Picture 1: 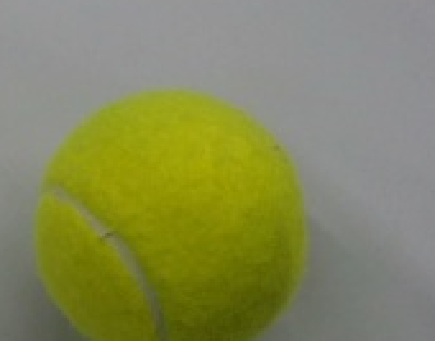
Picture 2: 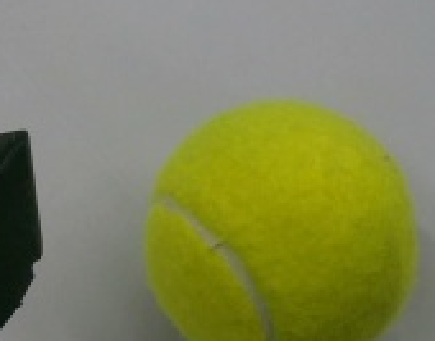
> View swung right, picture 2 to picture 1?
yes
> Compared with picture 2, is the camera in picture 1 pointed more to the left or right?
right
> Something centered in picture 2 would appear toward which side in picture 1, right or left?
left
